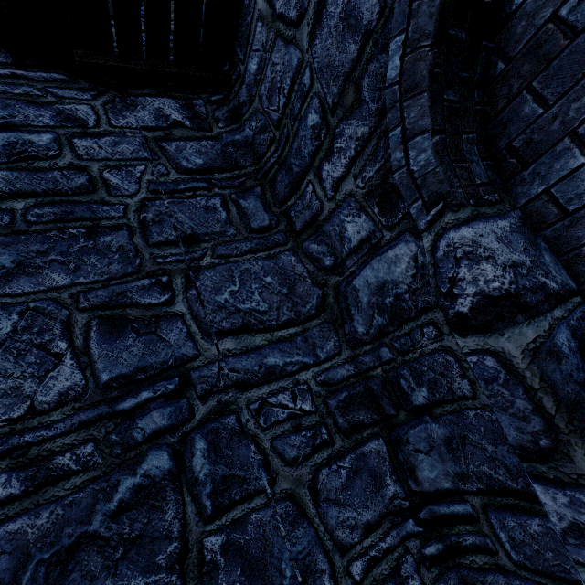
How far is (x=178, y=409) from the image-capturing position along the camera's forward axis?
2.13 meters

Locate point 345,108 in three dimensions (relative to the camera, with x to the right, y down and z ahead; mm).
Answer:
(411, -1416, 2248)

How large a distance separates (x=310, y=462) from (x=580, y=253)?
226 centimetres

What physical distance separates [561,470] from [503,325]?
0.70 m

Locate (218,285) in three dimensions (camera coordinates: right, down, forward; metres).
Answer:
(-0.68, -0.06, 2.66)

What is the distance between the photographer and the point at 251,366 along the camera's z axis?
246 centimetres

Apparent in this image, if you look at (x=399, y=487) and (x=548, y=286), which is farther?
(x=399, y=487)

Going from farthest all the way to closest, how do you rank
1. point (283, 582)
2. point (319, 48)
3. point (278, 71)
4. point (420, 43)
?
point (278, 71)
point (319, 48)
point (283, 582)
point (420, 43)

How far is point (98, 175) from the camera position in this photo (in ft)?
8.91

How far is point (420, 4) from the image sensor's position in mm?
1548

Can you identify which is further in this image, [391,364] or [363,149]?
[391,364]

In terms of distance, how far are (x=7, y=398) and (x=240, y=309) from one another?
64.0 inches

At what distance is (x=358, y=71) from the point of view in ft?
6.80

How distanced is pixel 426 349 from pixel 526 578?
1558mm

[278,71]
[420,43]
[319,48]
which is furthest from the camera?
[278,71]

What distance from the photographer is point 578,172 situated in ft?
5.28

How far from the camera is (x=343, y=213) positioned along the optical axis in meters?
2.55

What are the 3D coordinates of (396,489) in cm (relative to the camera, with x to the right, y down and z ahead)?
(85, 161, 239)

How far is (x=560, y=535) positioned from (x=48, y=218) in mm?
3877

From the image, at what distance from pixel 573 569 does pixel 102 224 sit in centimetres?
397

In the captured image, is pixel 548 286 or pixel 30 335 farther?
pixel 30 335

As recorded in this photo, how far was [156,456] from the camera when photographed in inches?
77.4

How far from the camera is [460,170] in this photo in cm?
174
